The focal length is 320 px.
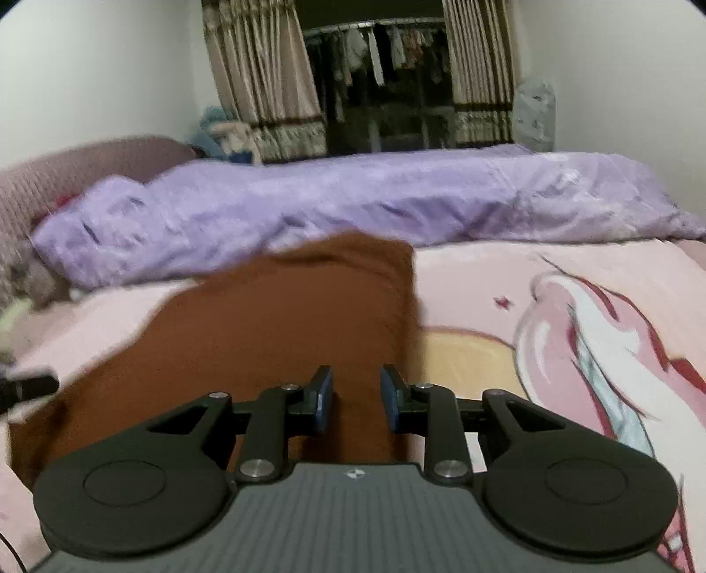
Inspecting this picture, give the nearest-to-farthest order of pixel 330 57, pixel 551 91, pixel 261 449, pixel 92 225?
pixel 261 449 → pixel 92 225 → pixel 551 91 → pixel 330 57

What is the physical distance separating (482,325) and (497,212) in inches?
10.82

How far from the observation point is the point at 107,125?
137.0 centimetres

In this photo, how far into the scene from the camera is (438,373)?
0.30 metres

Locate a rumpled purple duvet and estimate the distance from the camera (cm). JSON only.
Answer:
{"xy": [353, 207], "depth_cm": 60.6}

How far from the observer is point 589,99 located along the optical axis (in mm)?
1325

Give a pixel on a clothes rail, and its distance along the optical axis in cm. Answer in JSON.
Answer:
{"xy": [372, 24], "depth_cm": 225.9}

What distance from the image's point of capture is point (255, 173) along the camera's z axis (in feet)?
5.02

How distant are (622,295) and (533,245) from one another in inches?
7.56

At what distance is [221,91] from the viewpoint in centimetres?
221.9

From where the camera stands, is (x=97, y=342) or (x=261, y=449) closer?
(x=261, y=449)

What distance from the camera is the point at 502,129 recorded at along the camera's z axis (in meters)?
2.13

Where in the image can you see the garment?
[283, 326]

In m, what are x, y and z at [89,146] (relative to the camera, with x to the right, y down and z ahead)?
(-1.376, -0.770, 1.157)

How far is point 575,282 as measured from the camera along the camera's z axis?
0.39 m

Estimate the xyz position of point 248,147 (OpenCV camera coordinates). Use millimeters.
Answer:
(-790, -1091, 2190)

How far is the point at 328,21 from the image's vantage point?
2.25 m

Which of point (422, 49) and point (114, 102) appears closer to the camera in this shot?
point (114, 102)

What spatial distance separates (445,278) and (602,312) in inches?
8.80

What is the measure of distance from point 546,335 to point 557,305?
6.8 centimetres
